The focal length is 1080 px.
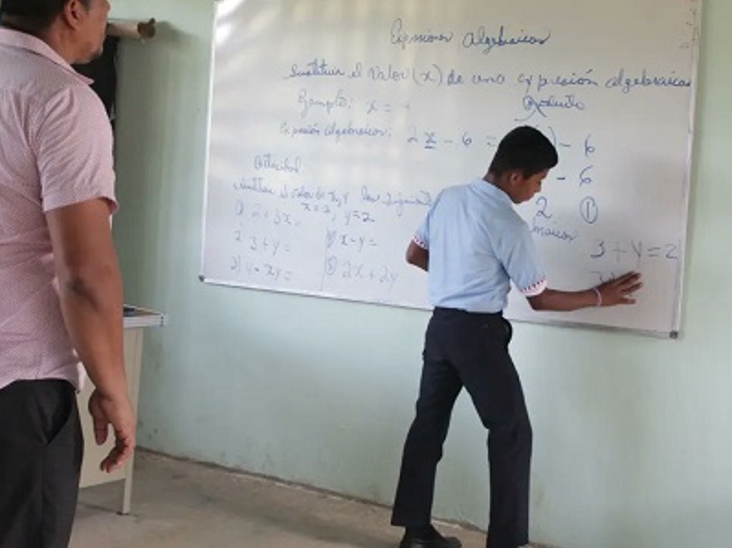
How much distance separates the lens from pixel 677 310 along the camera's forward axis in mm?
3563

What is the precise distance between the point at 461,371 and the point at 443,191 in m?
0.61

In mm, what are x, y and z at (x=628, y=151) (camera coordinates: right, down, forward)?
(870, -409, 3609)

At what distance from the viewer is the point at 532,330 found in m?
3.83

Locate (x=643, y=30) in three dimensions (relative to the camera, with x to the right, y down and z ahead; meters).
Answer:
(0.91, -0.80, 3.57)

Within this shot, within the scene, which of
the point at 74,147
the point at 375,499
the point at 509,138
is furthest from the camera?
the point at 375,499

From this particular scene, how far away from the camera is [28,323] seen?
5.41 ft

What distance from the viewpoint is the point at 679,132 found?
3529 millimetres

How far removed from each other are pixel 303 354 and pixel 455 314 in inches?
40.5

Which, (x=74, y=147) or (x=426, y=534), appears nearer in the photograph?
(x=74, y=147)

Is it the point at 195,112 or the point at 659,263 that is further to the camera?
the point at 195,112

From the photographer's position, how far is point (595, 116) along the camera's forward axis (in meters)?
3.66

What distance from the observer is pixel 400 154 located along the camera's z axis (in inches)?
159

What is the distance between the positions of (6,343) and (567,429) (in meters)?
2.52

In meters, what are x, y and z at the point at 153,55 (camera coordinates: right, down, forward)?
(-0.93, -0.96, 4.68)

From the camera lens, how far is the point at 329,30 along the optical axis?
13.8ft

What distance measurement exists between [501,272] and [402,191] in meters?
0.72

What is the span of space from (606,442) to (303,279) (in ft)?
4.35

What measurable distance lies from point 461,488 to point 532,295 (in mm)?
942

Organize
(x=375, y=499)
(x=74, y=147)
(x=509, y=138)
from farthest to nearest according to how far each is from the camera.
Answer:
(x=375, y=499), (x=509, y=138), (x=74, y=147)

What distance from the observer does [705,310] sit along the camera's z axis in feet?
11.6

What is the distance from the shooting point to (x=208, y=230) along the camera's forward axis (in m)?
4.53
